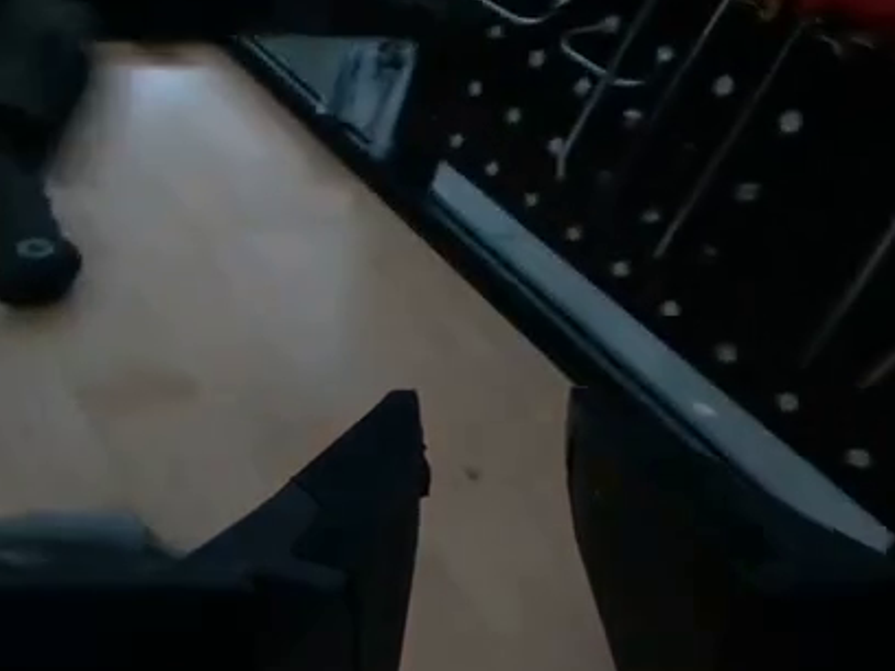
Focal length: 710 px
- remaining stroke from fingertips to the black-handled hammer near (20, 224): 20 cm
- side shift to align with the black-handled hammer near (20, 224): 18 cm left
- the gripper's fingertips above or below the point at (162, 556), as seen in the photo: above
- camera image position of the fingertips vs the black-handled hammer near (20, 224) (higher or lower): lower
